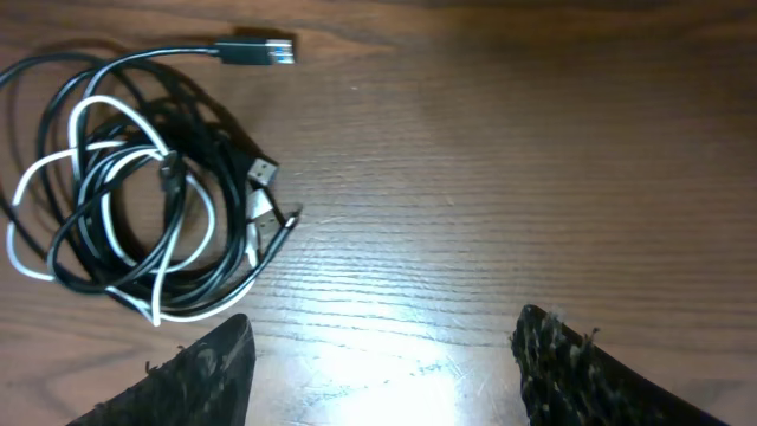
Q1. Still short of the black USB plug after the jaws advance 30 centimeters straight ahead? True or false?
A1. false

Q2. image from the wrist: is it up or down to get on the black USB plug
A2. up

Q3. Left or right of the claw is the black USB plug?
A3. left

